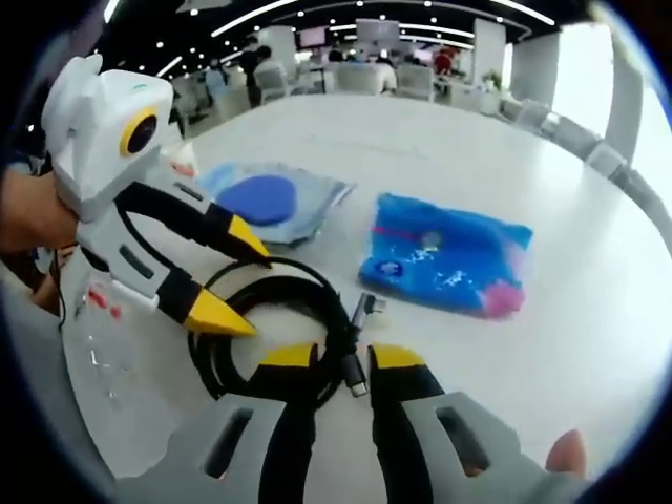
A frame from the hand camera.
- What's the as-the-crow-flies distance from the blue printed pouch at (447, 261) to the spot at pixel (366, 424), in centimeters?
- roughly 12.5 cm
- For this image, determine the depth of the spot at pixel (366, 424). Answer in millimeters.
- It's roughly 96 mm from the lens.
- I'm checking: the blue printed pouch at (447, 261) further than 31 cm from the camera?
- No.
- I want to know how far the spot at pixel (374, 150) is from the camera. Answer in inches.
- It's 13.0 in away.
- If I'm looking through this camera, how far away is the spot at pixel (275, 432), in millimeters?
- Close to 45 mm.
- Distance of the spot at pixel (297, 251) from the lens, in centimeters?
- Estimated at 19.1 cm.
